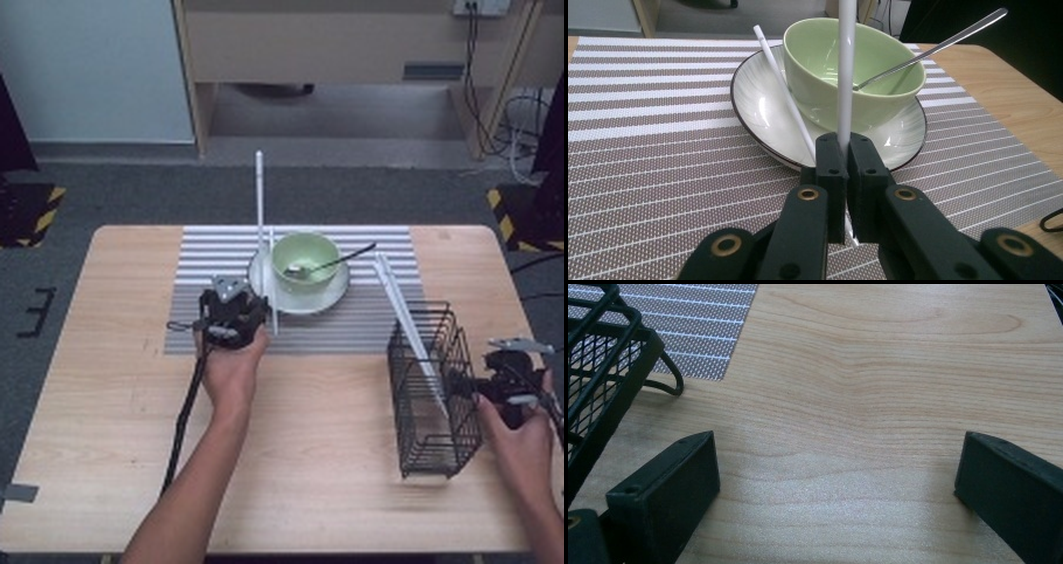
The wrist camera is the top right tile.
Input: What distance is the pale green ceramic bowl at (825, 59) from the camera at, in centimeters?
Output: 25.8 cm
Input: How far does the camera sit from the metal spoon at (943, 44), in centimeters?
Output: 21.9 cm
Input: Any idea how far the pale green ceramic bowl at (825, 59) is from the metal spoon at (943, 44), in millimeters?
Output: 108 mm
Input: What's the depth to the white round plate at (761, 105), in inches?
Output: 9.4 in
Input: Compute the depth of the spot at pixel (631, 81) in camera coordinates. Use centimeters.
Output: 23.8 cm
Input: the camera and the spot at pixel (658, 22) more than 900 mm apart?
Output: Yes
